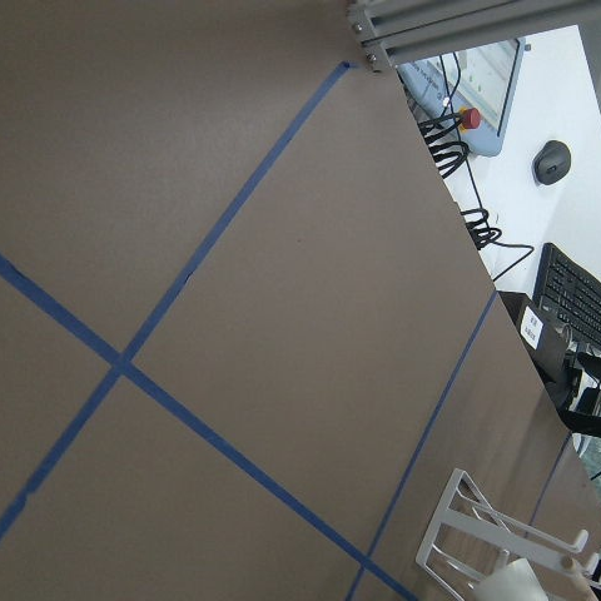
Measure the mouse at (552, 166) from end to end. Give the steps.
Actual span ~ 8.1 cm
Edge pixels: (552, 140), (552, 183)
Apparent span = 183 - 140 = 43 px
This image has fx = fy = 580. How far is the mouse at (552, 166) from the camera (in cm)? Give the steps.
Depth = focal length * actual span / apparent span = 580 * 8.1 / 43 = 109.3 cm
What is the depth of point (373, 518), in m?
0.657
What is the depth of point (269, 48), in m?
0.487
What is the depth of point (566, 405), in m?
1.205
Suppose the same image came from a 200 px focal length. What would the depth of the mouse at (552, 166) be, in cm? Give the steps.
Depth = focal length * actual span / apparent span = 200 * 8.1 / 43 = 37.7 cm
